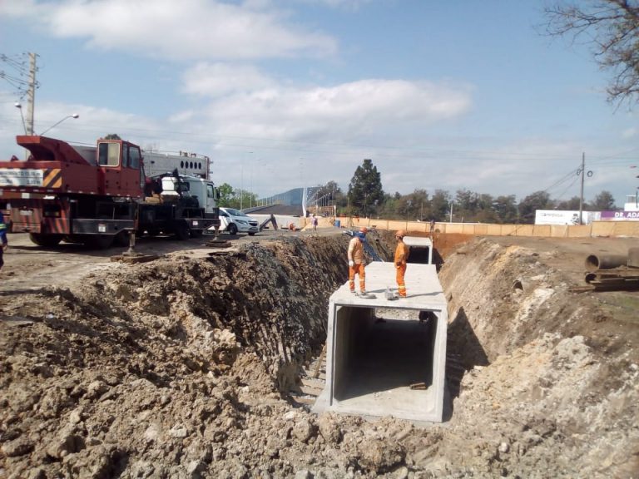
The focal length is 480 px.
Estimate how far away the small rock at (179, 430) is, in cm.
597.7
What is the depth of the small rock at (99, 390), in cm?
612.9
